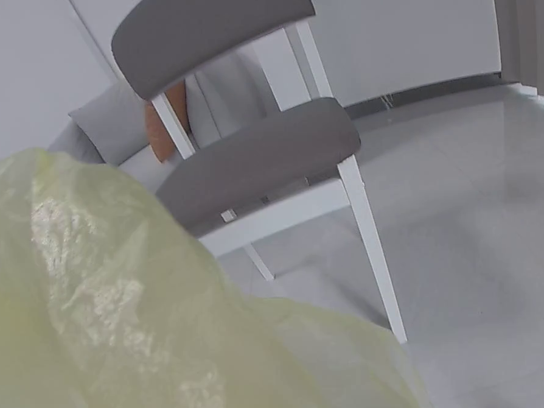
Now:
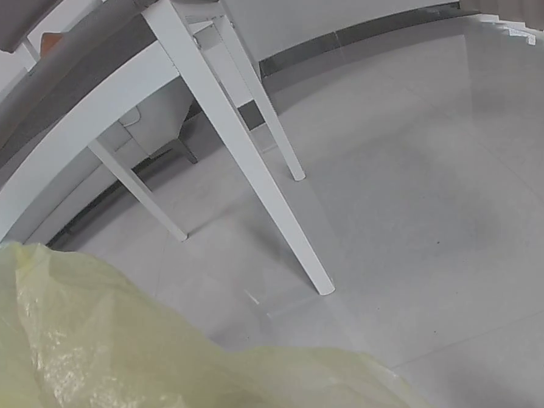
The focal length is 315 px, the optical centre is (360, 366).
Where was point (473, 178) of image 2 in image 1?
[509, 261]
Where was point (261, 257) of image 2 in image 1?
[345, 306]
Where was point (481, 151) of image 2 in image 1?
[516, 237]
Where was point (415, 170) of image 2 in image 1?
[465, 249]
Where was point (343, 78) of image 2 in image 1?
[400, 145]
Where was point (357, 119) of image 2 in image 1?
[416, 192]
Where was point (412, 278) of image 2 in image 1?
[463, 337]
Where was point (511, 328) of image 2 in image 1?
[528, 378]
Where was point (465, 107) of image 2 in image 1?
[505, 192]
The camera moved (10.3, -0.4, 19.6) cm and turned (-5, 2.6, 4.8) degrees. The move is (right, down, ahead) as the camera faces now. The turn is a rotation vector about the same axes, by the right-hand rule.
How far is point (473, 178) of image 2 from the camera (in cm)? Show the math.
Same point in image 1: (509, 261)
Lens distortion: too large to triangulate
Depth: about 51.0 cm
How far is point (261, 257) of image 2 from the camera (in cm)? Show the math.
Same point in image 1: (345, 306)
Lens distortion: too large to triangulate
Depth: about 57.7 cm
